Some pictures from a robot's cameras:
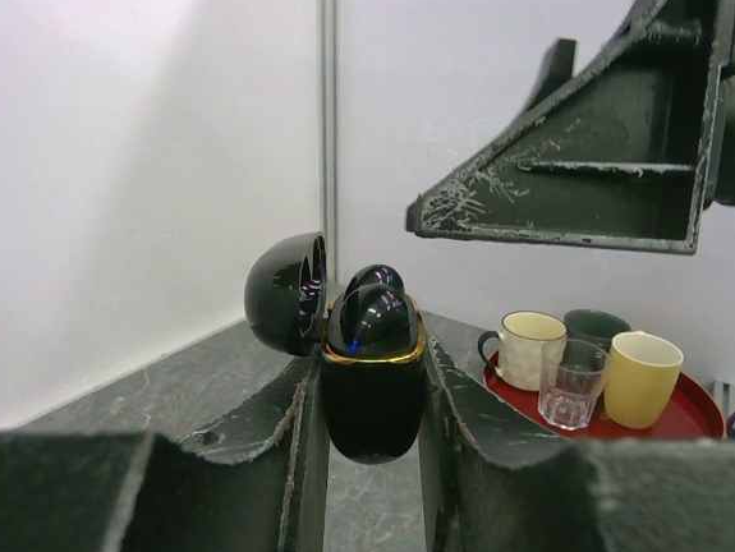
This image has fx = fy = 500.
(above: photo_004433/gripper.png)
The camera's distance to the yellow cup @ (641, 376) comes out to 580 mm.
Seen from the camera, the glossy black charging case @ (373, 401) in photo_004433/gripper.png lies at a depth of 115 mm.
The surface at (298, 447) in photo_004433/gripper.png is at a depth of 74 mm.
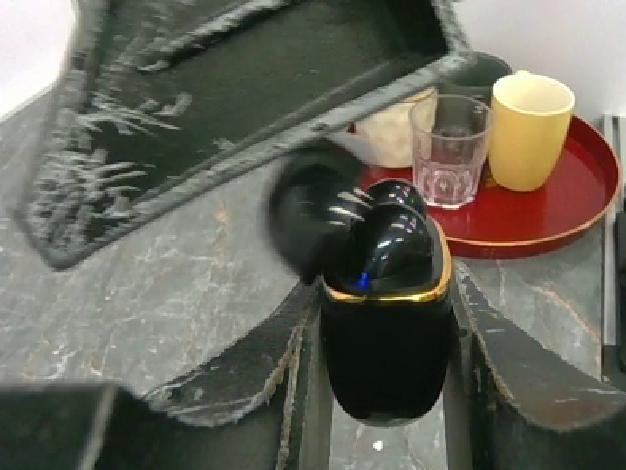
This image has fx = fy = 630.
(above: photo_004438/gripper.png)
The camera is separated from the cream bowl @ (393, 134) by 635 mm.
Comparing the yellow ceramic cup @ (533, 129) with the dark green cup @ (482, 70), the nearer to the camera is the yellow ceramic cup.
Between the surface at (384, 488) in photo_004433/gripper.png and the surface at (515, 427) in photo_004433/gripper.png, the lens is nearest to the surface at (515, 427) in photo_004433/gripper.png.
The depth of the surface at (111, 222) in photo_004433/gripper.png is 688 mm.
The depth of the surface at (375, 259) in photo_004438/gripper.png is 114 mm.
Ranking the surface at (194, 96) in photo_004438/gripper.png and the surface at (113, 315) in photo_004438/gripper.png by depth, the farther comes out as the surface at (113, 315) in photo_004438/gripper.png.
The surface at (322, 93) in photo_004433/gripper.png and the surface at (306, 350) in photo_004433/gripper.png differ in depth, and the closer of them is the surface at (306, 350) in photo_004433/gripper.png.
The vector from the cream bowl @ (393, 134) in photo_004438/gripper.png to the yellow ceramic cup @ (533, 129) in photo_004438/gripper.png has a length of 143 mm.
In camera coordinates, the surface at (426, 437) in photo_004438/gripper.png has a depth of 437 mm.
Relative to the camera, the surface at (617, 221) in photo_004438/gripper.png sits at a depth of 582 mm.
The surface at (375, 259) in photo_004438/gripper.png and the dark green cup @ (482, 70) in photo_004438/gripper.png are 612 mm apart.
